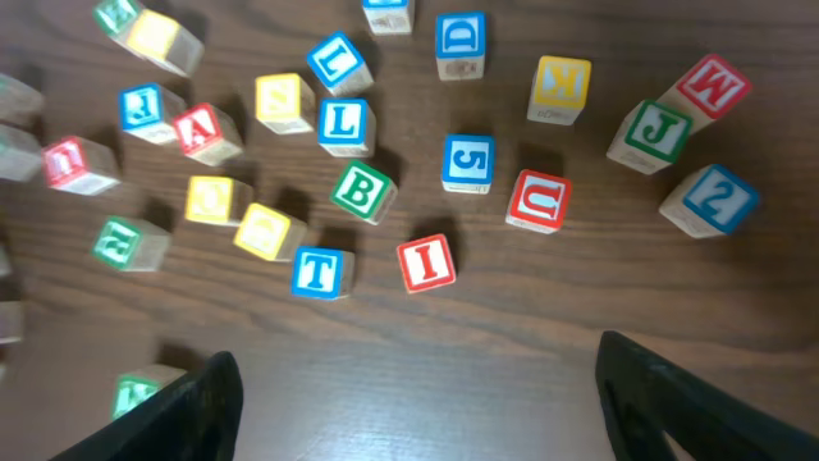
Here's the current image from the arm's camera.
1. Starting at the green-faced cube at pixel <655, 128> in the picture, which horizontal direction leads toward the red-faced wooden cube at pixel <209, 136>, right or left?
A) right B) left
B
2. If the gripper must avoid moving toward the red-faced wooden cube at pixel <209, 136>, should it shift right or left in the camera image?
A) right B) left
A
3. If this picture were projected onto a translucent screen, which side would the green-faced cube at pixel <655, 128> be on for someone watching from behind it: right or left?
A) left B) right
A
